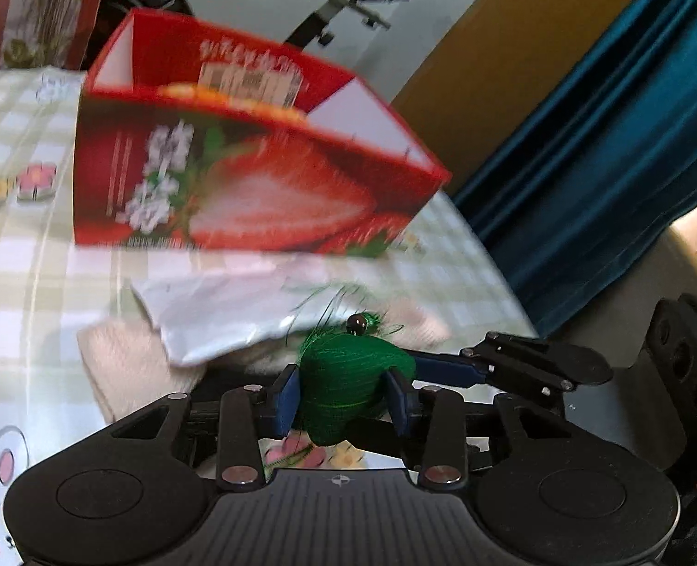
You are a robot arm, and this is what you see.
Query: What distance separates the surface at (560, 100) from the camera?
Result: 67.7 centimetres
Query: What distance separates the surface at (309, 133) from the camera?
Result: 21.0 centimetres
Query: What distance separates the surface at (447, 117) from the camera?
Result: 76.1 centimetres
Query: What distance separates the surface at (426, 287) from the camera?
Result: 40.7 centimetres
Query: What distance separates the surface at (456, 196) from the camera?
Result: 93.8 centimetres
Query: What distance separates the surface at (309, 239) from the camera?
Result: 30.7 centimetres
